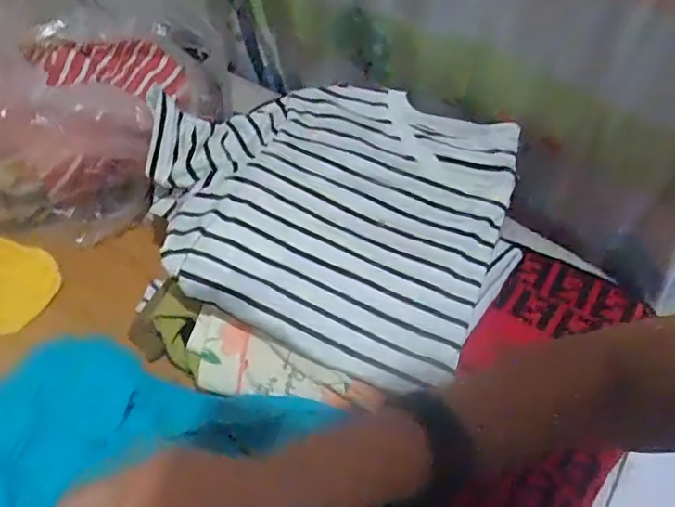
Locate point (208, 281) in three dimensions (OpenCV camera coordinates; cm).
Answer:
(-10.0, 2.2, 44.1)

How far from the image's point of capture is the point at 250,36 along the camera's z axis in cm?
75.0

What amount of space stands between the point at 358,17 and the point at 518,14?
182 mm

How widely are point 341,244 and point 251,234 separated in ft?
0.25

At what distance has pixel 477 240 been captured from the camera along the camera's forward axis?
52.4 cm

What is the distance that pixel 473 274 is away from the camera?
0.51 meters

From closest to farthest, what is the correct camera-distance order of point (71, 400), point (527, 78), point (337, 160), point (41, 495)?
point (41, 495)
point (71, 400)
point (337, 160)
point (527, 78)

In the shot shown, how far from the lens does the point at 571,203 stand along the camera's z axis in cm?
64.3

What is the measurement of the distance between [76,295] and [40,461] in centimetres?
19.0

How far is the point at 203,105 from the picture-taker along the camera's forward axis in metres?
0.65

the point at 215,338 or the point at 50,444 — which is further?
the point at 215,338

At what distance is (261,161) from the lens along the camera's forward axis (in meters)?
0.51

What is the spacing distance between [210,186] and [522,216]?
371 mm

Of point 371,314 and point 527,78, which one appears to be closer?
point 371,314

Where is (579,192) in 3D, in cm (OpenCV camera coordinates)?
(25.4, -6.3, 63.2)

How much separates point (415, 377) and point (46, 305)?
1.163ft

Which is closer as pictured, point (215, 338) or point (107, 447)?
point (107, 447)

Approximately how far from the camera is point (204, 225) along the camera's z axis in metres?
0.46

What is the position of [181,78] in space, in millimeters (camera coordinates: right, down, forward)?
(-174, -194, 644)

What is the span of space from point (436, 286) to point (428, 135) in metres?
0.16

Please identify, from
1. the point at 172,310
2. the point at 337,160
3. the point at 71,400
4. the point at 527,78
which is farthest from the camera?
the point at 527,78

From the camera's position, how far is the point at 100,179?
0.56m

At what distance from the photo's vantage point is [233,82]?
816mm
